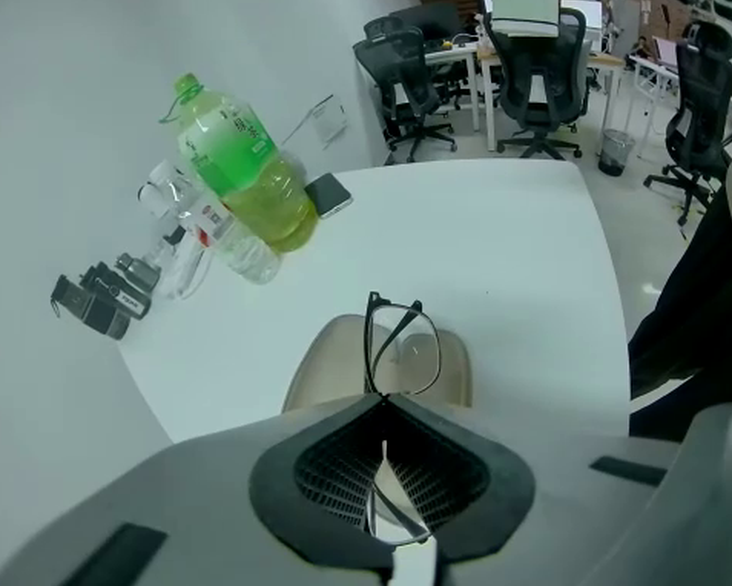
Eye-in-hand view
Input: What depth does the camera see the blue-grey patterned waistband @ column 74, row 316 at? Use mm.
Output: blue-grey patterned waistband not found
Input: Is it the case that the case @ column 324, row 362 lies farther from the camera than point column 198, row 382?
Output: no
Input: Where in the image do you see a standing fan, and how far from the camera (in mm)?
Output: not in the image
